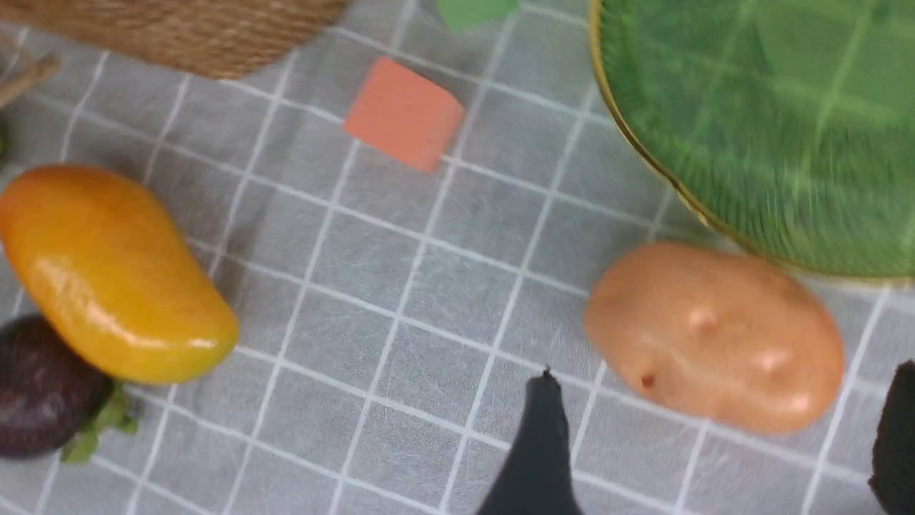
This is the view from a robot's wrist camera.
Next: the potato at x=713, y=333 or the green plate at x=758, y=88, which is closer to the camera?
The potato.
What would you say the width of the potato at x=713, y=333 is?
2.4 inches.
